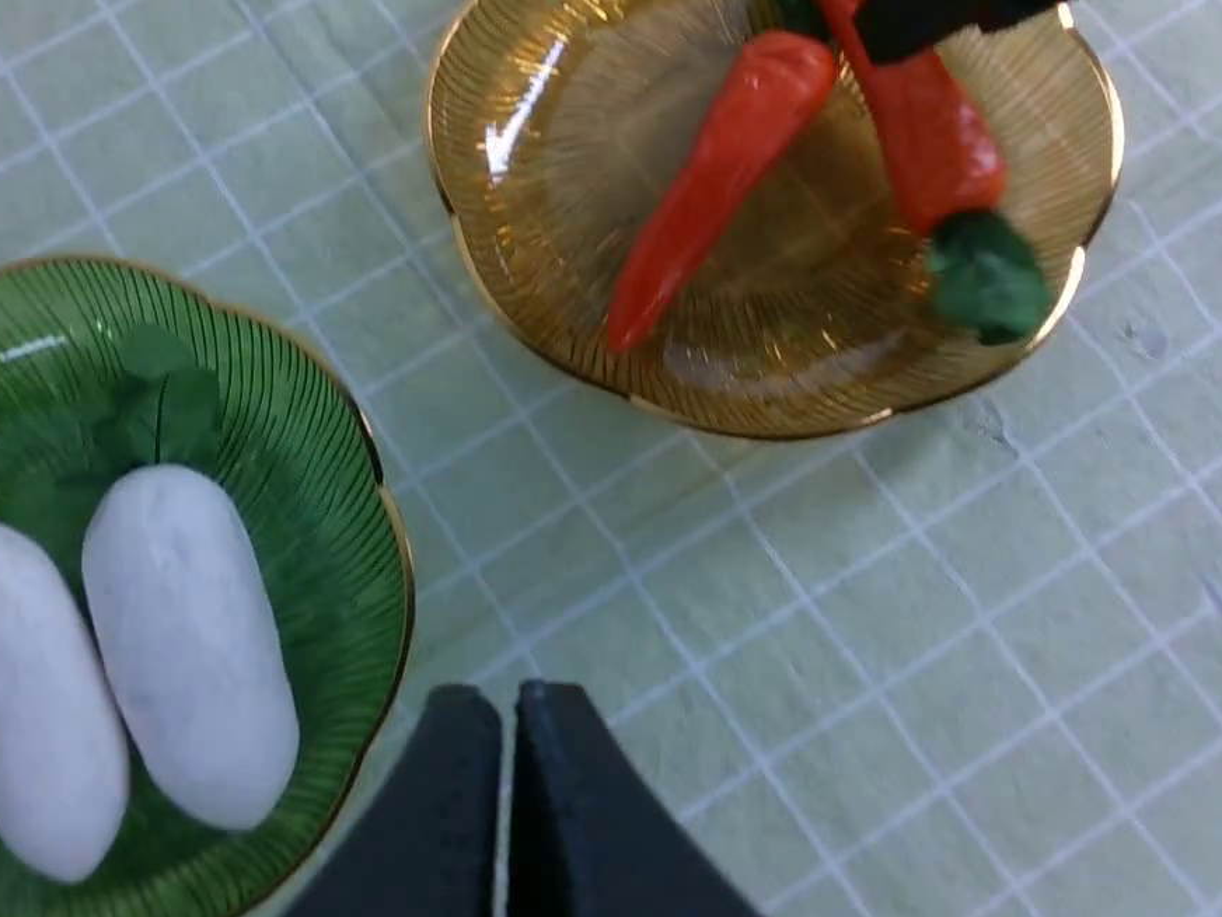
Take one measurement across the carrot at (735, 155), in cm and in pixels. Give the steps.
Actual span ~ 13.7 cm
Endpoints: (617, 353), (807, 36)
Span in the image = sqrt((807 - 617)**2 + (353 - 36)**2) = 370 px
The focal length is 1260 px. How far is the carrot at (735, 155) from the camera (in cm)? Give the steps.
Depth = focal length * actual span / span in the image = 1260 * 13.7 / 370 = 46.7 cm
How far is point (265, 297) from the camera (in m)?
0.485
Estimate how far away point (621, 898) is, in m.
0.080
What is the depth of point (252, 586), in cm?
41.9
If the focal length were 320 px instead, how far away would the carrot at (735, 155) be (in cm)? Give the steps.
Depth = focal length * actual span / span in the image = 320 * 13.7 / 370 = 11.8 cm
